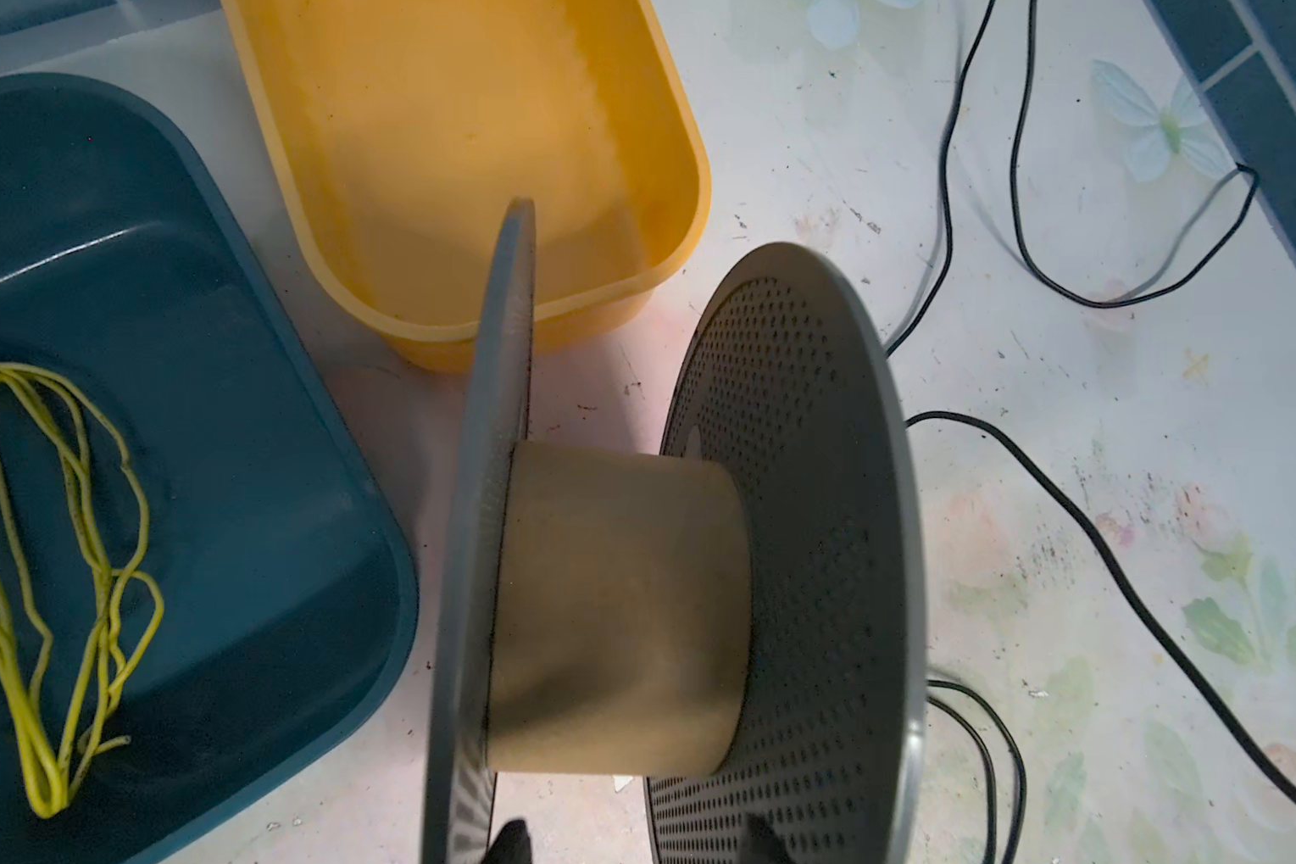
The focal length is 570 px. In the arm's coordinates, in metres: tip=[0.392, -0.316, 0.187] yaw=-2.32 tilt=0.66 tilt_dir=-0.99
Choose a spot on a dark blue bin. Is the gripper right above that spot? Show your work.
Dark blue bin: pixel (191, 399)
Spot straight below the gripper: (588, 770)
Gap right in the image: about -0.162 m
Gap up in the image: about 0.124 m
Image right, in the arm's axes = (cos(yaw), sin(yaw)) = (cos(-2.32), sin(-2.32)) = (-0.681, -0.732)
Image up, in the arm's axes = (-sin(yaw), cos(yaw)) = (0.732, -0.681)
Move = gap right * image right + gap up * image up = -0.162 * (-0.681, -0.732) + 0.124 * (0.732, -0.681) = (0.201, 0.034) m
New position = tip + move = (0.392, -0.316) + (0.201, 0.034) = (0.593, -0.282) m
Length of the move = sqrt(0.201^2 + 0.034^2) = 0.204 m
Lined up (within 0.02 m)? 0.204 >= 0.02, so no
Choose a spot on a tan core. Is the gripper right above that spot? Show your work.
Tan core: pixel (612, 609)
Spot straight below the gripper: (588, 770)
Gap right in the image: about 0.003 m
Gap up in the image: about 0.037 m
Image right, in the arm's axes = (cos(yaw), sin(yaw)) = (cos(-2.32), sin(-2.32)) = (-0.681, -0.732)
Image up, in the arm's axes = (-sin(yaw), cos(yaw)) = (0.732, -0.681)
Move = gap right * image right + gap up * image up = 0.003 * (-0.681, -0.732) + 0.037 * (0.732, -0.681) = (0.025, -0.027) m
New position = tip + move = (0.392, -0.316) + (0.025, -0.027) = (0.417, -0.343) m
Length of the move = sqrt(0.025^2 + (-0.027)^2) = 0.037 m
Lined up (within 0.02 m)? 0.037 >= 0.02, so no
